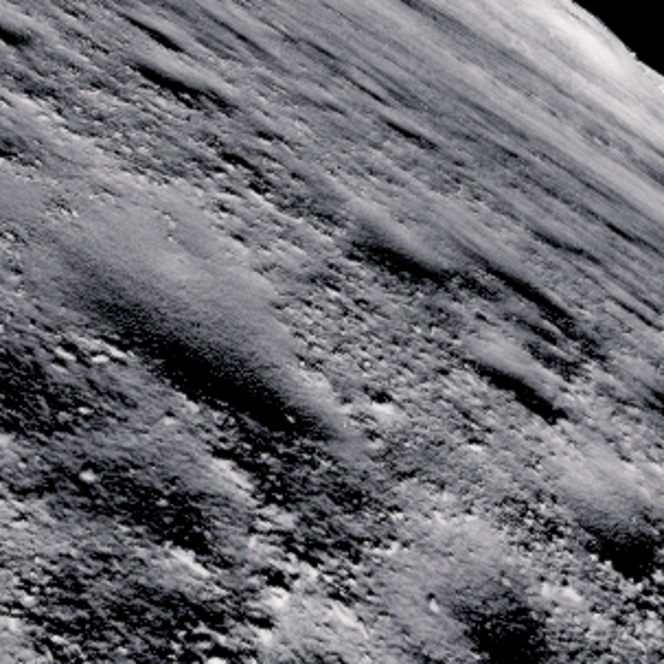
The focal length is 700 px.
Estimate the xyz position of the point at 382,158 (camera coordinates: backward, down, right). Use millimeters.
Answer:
(-6956, -1763, 489)

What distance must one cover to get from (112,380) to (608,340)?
525cm

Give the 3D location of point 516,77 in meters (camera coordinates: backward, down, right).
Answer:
(-28.98, -10.67, 7.55)

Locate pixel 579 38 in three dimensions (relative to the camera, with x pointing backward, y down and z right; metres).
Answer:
(-77.57, -32.85, 27.15)

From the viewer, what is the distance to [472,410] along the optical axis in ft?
13.2

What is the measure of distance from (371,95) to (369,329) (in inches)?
238

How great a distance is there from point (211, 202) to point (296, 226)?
2.22 ft

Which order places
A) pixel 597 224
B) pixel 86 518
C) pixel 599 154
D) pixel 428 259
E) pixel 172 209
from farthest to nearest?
pixel 599 154 > pixel 597 224 > pixel 428 259 > pixel 172 209 > pixel 86 518

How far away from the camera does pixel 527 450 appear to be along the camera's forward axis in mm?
4062

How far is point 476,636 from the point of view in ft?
8.95

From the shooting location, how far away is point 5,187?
9.38ft

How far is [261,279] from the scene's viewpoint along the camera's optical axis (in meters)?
3.66

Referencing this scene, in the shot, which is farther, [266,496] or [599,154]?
[599,154]

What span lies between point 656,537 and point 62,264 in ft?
11.2

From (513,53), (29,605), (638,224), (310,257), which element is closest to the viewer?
(29,605)

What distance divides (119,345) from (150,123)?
2.18 meters

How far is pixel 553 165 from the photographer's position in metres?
13.8

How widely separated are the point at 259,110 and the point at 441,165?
10.2 feet

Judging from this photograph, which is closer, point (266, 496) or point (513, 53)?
point (266, 496)

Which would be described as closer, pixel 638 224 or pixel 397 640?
pixel 397 640

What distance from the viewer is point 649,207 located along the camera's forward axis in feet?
58.0

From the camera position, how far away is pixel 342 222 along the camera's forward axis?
4.98 meters

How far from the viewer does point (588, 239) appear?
9874mm
